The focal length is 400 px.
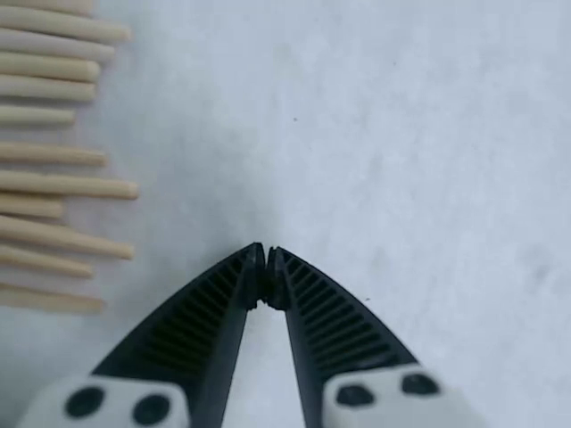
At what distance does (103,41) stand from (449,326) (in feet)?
0.507

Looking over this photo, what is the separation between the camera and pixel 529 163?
15.3cm

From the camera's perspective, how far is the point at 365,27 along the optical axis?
0.447ft

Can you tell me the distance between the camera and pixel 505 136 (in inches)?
5.90

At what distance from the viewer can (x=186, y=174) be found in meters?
0.130

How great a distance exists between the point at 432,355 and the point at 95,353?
0.119 m

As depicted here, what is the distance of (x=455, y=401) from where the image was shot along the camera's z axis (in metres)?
0.077

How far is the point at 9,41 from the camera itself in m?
0.115

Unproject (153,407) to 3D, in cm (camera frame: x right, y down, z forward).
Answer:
(-2.6, 3.6, 7.5)

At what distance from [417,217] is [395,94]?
4.4 cm

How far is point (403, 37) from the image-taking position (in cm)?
13.9

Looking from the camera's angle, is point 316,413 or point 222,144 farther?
point 222,144

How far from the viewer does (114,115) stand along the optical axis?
4.94 inches

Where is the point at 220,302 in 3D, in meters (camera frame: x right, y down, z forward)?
(-0.019, 0.023, 0.105)

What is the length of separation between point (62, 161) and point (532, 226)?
166mm

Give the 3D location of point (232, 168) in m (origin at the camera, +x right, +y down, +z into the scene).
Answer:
(-0.020, -0.015, 0.133)

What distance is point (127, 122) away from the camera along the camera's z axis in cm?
12.6

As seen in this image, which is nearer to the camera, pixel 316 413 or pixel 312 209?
pixel 316 413

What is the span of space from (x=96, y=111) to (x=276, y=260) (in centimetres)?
7.2

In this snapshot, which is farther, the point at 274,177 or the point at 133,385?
the point at 274,177

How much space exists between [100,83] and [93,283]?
0.063 meters
